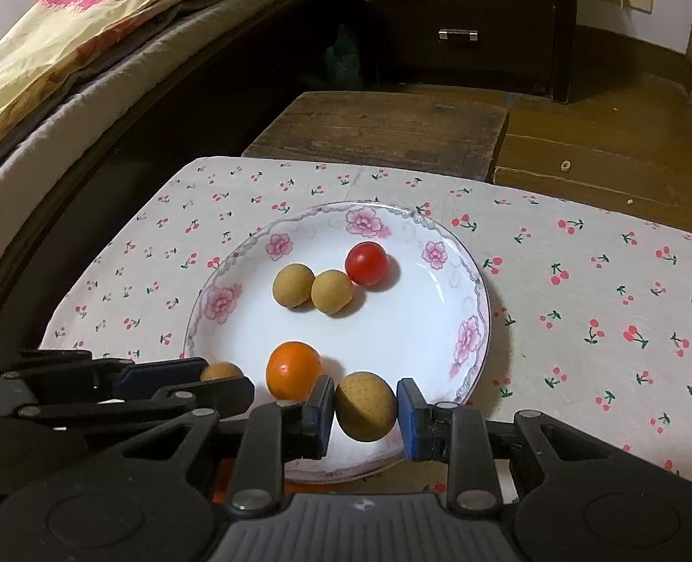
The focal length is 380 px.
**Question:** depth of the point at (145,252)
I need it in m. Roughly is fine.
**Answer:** Around 0.35 meters.

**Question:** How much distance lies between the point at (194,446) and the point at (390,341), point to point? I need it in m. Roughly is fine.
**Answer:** Around 0.17 meters.

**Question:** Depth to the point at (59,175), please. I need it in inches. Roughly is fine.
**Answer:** Around 13 inches.

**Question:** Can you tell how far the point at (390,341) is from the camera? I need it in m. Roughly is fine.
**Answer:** Around 0.23 meters.

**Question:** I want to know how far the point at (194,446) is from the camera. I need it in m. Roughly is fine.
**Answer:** Around 0.07 meters.

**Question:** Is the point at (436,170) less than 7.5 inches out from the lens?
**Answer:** No.

